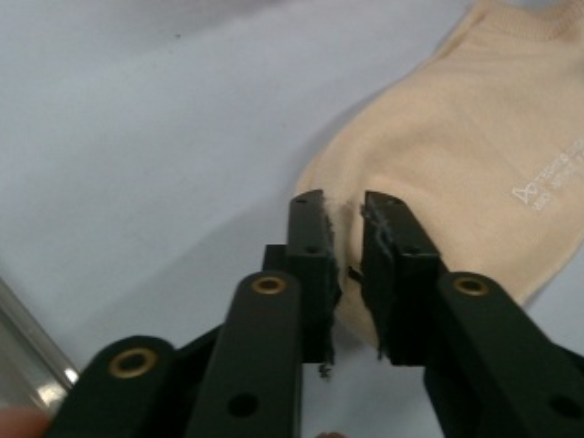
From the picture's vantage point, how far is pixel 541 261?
120mm

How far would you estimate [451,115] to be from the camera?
0.135 metres

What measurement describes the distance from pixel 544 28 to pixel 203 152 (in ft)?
0.540

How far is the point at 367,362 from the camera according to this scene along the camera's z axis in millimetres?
107

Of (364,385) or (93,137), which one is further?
(93,137)

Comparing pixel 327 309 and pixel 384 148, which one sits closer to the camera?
pixel 327 309

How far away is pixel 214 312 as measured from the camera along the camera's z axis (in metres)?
0.107

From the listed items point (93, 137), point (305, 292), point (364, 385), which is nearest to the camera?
point (305, 292)

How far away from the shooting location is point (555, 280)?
12.8cm

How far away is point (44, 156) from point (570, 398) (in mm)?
137

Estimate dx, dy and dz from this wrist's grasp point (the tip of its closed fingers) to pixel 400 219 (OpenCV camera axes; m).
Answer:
(0.010, -0.002, -0.025)

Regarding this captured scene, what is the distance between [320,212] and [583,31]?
0.544 feet

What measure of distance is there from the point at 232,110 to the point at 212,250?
0.054 m

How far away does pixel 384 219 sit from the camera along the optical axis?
0.283ft

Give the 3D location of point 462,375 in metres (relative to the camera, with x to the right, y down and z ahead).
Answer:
(0.027, 0.025, 0.062)

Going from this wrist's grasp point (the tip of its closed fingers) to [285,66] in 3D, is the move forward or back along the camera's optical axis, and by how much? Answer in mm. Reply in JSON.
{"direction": "forward", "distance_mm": 44}

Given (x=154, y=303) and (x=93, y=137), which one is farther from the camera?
(x=93, y=137)

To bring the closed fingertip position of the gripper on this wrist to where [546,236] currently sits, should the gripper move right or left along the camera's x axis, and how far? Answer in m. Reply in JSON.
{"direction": "right", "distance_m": 0.068}

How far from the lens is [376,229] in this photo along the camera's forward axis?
0.087m

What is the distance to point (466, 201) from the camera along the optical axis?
0.120m

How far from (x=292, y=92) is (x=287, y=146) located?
26 mm

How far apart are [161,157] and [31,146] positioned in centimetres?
3.8

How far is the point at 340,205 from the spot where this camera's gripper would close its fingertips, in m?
0.008

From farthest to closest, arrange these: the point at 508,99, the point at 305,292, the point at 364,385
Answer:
the point at 508,99 > the point at 364,385 > the point at 305,292

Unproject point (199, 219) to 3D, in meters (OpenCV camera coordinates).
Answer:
(-0.027, 0.000, 0.119)

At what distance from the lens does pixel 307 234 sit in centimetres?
8.3

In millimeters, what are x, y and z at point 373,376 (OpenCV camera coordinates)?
(22, 42, 106)
